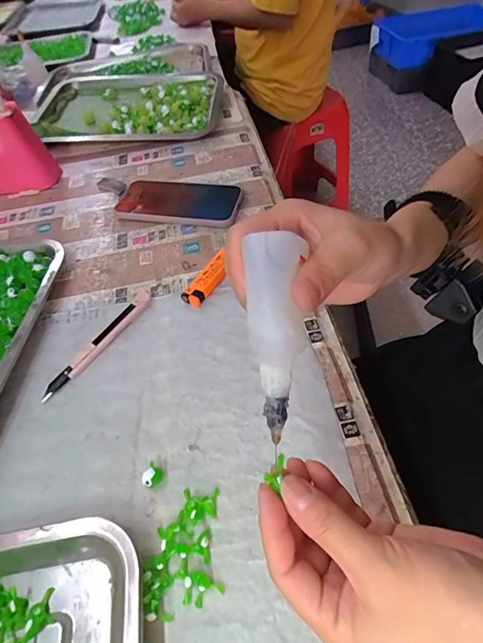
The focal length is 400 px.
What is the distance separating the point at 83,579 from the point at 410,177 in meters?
2.11

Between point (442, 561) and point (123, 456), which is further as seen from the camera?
point (123, 456)

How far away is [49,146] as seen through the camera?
0.64m

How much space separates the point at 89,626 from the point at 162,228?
405mm

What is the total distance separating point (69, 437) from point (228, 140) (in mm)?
500

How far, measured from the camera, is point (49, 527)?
279mm

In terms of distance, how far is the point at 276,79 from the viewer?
1.10 m

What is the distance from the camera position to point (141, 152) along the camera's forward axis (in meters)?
0.63

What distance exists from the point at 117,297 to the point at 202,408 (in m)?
0.18

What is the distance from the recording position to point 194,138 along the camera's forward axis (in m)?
0.63

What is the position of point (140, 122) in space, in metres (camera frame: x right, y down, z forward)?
(-0.165, -0.328, 0.653)

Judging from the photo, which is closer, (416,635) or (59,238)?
(416,635)

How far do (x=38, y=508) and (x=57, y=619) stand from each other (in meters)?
0.08

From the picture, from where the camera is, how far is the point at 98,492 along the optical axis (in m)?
0.31

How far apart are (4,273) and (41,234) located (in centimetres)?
9.6

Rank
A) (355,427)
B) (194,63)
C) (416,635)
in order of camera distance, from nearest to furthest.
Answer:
(416,635), (355,427), (194,63)

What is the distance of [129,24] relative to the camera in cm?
112.7

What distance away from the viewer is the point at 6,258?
0.48m

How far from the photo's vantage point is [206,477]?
1.011 feet

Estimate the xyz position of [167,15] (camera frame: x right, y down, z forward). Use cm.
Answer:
(-20.8, -86.4, 112.1)

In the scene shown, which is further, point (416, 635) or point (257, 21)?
point (257, 21)

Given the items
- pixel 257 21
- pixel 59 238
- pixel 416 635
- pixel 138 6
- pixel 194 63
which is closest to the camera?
pixel 416 635

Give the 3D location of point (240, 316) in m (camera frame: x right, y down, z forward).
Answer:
(-0.001, -0.005, 0.406)
